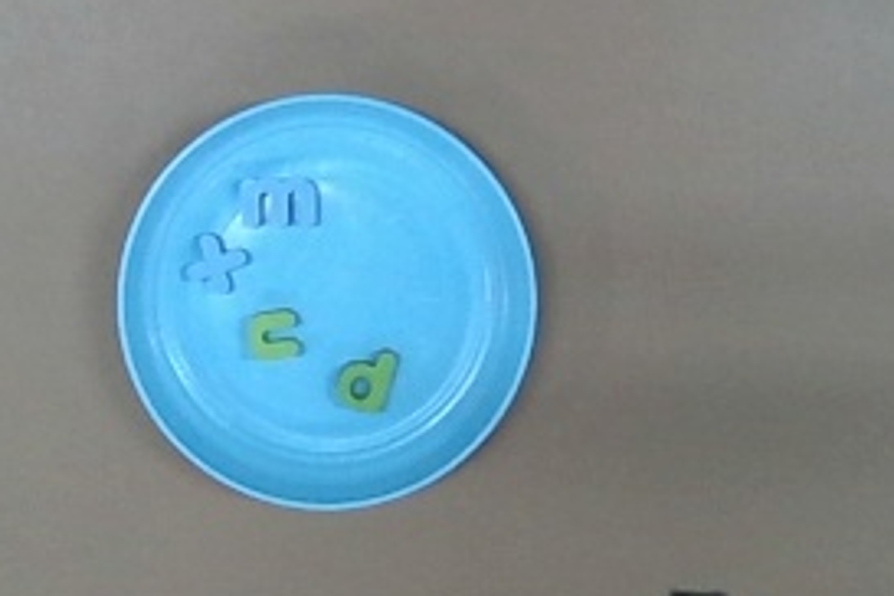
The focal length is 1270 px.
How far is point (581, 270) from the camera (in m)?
0.633
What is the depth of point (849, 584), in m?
0.646
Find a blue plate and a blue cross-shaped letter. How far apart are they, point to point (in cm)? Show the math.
Blue plate: at (329, 266), depth ≈ 62.4 cm
Blue cross-shaped letter: at (217, 266), depth ≈ 62.2 cm
Offset in the image plane ≈ 5.4 cm
Depth offset = 62.4 - 62.2 = 0.2 cm
Distance = √(offset in the image plane² + depth offset²) = √(5.4² + 0.2²) = 5.4 cm
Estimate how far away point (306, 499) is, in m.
0.610
